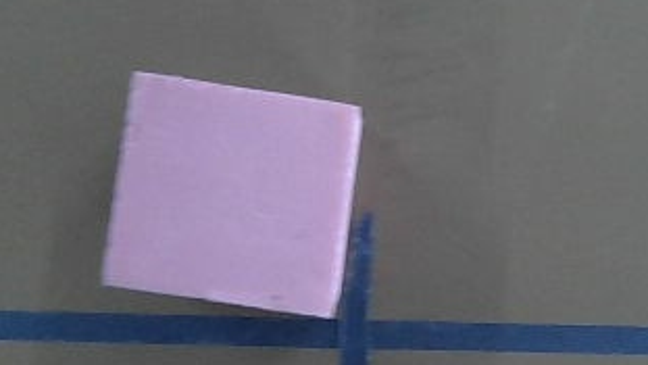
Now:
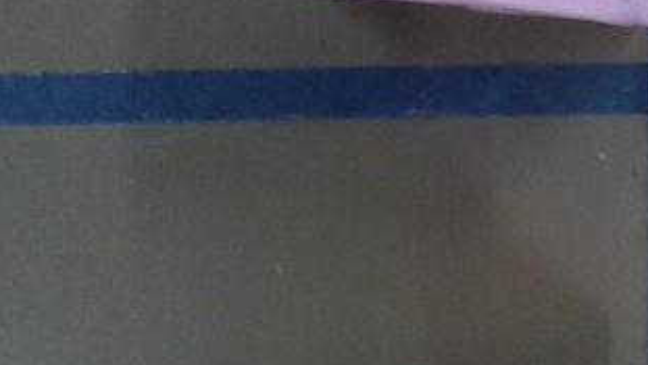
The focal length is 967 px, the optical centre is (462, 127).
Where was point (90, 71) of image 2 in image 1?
[19, 311]
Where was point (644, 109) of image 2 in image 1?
[336, 345]
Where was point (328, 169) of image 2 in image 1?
out of view
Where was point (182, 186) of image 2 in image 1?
out of view
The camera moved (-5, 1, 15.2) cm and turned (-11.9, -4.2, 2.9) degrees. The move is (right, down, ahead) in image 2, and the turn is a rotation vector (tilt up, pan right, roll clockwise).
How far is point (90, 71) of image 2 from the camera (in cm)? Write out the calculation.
In image 1: (19, 311)
Lens distortion: small
With the camera's turn undone = (19, 311) rotated by (11.9, 4.2, -2.9) degrees = (114, 125)
Disparity in y = 125 − 71 = 54 px
Pixels from centre = 125 − 127 = -2 px
Depth = (focal length × move down − pixels from centre × move ahead) ÷ disparity = (967 × 1 − (-2) × 15.2) ÷ 54 = (967 − (-30.4)) ÷ 54 = 997.4 ÷ 54 = 18.5 cm
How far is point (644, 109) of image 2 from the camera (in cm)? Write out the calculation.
In image 1: (336, 345)
Lens distortion: small
With the camera's turn undone = (336, 345) rotated by (11.9, 4.2, -2.9) degrees = (416, 144)
Disparity in x = 416 − 644 = -228 px
Pixels from centre = 416 − 462 = -46 px
Depth = (focal length × move right − pixels from centre × move ahead) ÷ disparity = (967 × (-5) − (-46) × 15.2) ÷ (-228) = (-4835 − (-699.2)) ÷ (-228) = -4135.8 ÷ (-228) = 18.1 cm
